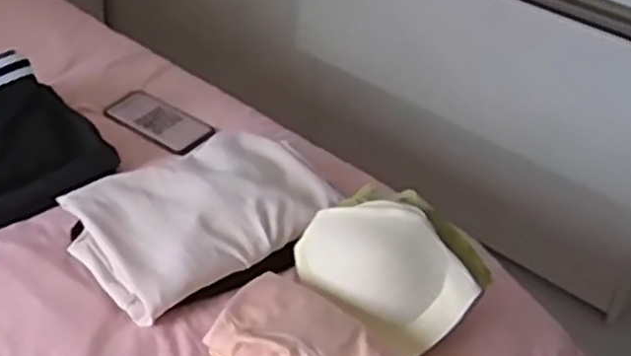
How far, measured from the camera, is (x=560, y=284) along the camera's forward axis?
1.606m

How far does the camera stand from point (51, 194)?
975 mm

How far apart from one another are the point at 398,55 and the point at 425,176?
26.6 cm

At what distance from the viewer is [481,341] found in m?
0.865

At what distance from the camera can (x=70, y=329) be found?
0.820 metres

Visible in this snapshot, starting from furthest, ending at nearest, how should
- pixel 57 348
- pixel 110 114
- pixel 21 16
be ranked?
pixel 21 16 → pixel 110 114 → pixel 57 348

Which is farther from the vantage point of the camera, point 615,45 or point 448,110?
point 448,110

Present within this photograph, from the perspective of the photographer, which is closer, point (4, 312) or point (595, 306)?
point (4, 312)

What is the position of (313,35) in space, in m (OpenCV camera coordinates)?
(-0.006, -0.309, 1.739)

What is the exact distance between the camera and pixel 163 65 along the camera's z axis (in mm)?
1294

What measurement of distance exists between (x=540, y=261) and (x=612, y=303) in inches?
6.12

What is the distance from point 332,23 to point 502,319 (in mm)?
937

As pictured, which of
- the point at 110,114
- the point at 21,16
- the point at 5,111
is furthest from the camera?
the point at 21,16

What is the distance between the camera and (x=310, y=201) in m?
0.922

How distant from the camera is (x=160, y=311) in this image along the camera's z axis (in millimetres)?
827

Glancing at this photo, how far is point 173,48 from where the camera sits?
95.91 inches

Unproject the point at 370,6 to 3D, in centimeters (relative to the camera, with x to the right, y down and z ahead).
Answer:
(10.7, -33.9, 158.7)

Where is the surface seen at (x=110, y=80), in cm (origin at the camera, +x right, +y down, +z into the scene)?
(-31.3, -14.9, 120.5)

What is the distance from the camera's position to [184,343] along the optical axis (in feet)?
2.710

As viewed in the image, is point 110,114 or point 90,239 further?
point 110,114

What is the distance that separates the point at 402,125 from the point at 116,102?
0.663 m

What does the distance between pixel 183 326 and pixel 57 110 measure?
1.155 ft

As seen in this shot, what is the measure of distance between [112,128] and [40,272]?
32.1 centimetres
